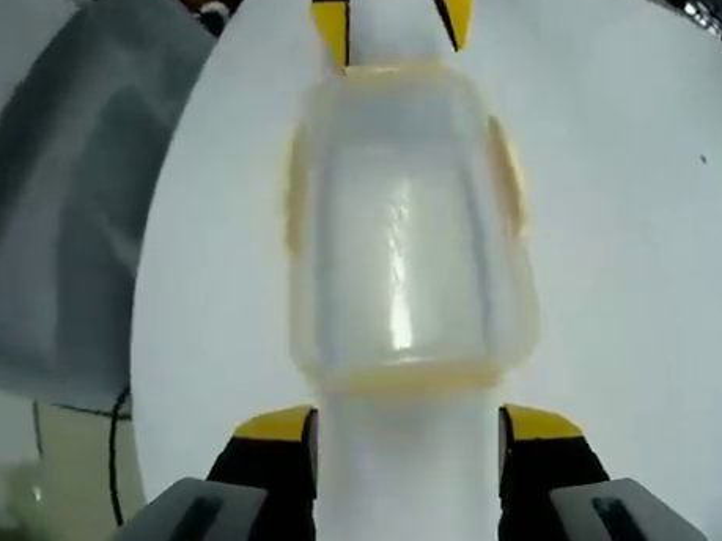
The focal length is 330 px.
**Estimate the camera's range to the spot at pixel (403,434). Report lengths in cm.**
Approx. 18.6 cm.

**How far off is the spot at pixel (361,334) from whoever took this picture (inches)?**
Approx. 8.2 in.

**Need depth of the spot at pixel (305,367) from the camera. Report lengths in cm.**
Approx. 20.5 cm.

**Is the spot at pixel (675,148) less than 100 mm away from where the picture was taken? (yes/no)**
No.

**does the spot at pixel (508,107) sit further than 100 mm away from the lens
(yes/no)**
Yes.

